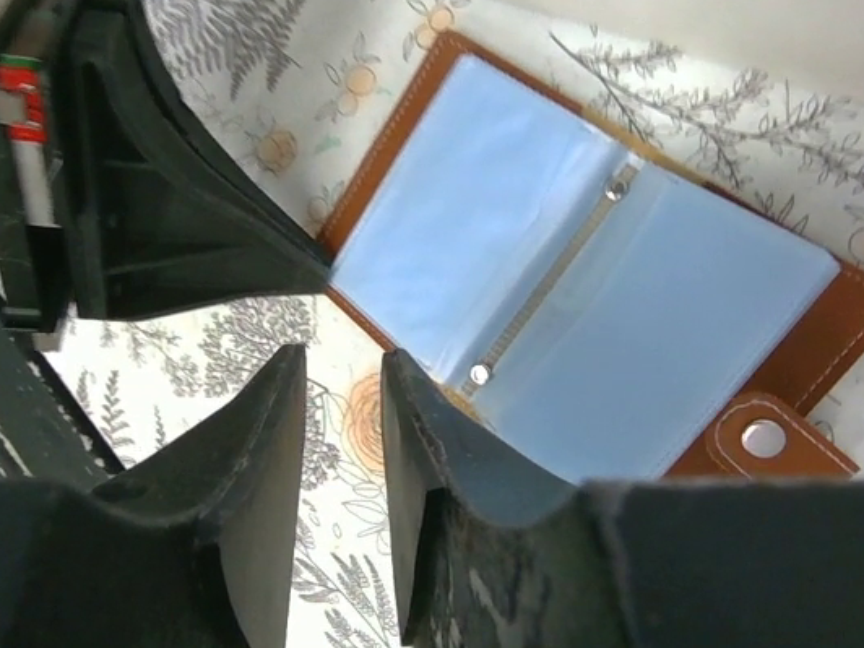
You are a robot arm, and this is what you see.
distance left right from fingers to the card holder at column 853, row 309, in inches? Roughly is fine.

5 to the right

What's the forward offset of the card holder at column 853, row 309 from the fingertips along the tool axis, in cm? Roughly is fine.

3

